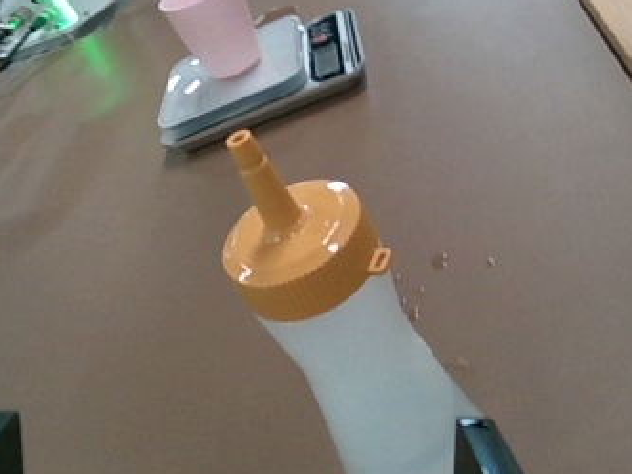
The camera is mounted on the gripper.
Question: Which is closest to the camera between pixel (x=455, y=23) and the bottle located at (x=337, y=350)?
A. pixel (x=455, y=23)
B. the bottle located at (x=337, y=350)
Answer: B. the bottle located at (x=337, y=350)

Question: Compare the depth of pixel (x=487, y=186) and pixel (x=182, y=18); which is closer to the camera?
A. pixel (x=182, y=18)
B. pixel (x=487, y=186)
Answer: B. pixel (x=487, y=186)

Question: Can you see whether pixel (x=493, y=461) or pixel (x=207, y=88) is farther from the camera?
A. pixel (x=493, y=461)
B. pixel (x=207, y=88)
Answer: B. pixel (x=207, y=88)

